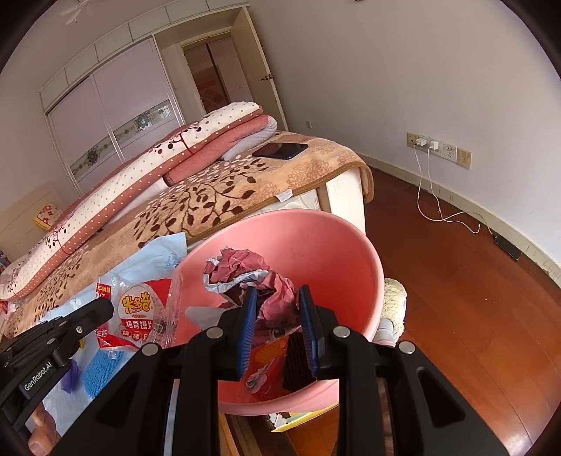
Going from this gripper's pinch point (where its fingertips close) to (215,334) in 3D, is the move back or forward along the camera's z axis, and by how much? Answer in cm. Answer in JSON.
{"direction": "back", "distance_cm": 5.2}

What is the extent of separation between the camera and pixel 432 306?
55.6cm

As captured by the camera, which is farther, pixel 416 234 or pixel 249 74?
pixel 249 74

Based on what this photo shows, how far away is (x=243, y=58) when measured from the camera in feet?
7.474

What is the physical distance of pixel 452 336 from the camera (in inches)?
17.75

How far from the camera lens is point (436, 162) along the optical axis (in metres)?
0.865

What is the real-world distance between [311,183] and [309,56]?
1652 mm

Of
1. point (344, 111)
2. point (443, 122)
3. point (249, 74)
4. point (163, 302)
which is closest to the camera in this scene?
point (163, 302)

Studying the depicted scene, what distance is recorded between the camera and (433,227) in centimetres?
80.9

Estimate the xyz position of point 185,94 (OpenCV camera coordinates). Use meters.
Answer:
(-1.256, -1.938, 2.235)

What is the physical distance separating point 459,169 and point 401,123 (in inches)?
17.06

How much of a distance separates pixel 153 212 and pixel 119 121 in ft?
7.898

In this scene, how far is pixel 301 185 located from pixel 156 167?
1.385 feet

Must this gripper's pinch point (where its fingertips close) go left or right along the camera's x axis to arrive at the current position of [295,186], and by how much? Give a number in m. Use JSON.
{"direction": "right", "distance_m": 0.034}

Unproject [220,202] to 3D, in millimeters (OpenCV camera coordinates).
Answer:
(-118, -73, 423)

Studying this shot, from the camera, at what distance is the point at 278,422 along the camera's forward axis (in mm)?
250

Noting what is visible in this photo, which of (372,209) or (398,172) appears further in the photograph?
(398,172)

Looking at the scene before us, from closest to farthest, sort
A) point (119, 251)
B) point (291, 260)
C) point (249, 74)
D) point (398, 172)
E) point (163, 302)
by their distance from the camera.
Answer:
point (163, 302) → point (291, 260) → point (119, 251) → point (398, 172) → point (249, 74)

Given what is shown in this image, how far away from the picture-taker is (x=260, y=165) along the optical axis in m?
0.487

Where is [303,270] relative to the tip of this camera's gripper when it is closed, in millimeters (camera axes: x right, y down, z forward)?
(33, 9, 167)

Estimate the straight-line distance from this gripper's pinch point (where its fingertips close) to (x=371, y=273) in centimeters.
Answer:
7.8

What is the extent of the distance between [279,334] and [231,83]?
3.740 metres

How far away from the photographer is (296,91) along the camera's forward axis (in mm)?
1833

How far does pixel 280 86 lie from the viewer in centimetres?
202.3

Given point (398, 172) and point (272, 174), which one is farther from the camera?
point (398, 172)

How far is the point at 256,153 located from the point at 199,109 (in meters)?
2.708

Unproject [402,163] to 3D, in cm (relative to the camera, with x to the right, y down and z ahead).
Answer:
(77.1, -46.8, 113.2)
